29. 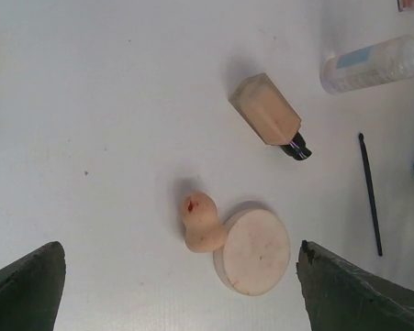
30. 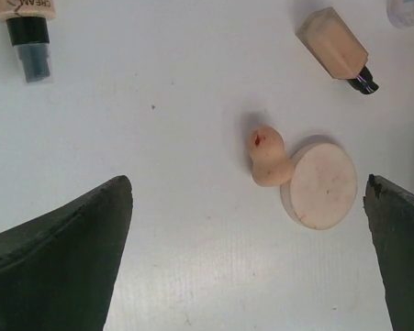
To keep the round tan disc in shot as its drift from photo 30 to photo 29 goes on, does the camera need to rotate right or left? left
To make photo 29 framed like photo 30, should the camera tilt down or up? down
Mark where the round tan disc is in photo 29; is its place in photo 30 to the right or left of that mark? right
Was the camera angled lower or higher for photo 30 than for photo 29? lower
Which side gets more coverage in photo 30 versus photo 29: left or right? left
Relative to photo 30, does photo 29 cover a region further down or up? up
